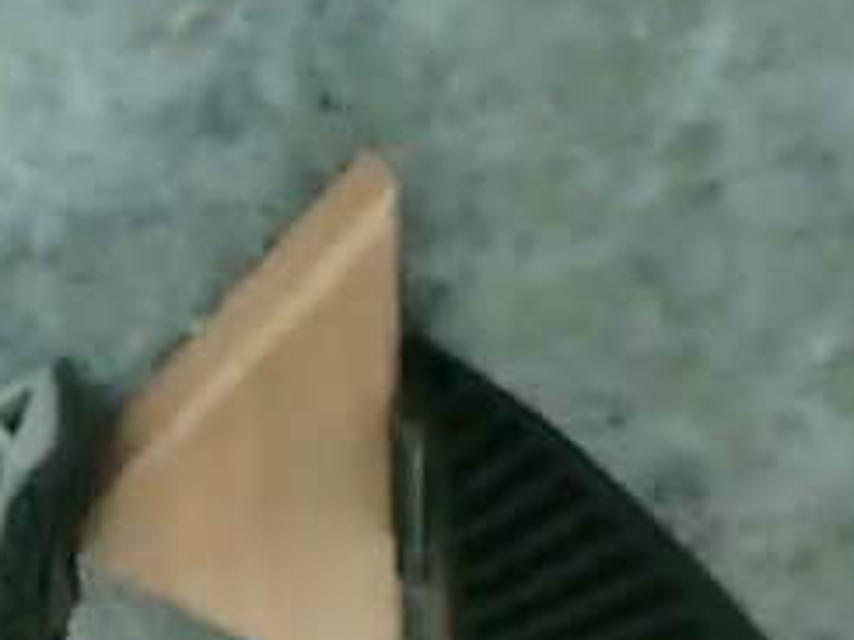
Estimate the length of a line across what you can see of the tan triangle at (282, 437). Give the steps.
Physical size ≈ 1.9 cm
Opposite edges: (116, 439), (392, 437)
Apparent size = √((392 − 116)² + (439 − 437)²) = 276 px
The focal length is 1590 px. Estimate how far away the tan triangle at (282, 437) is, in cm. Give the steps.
Distance = focal length × physical size / apparent size = 1590 × 1.9 / 276 = 10.9 cm
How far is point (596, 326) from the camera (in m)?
0.112
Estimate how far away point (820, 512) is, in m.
0.118
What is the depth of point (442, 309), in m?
0.112
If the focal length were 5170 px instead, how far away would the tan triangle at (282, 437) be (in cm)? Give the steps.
Distance = focal length × physical size / apparent size = 5170 × 1.9 / 276 = 35.6 cm
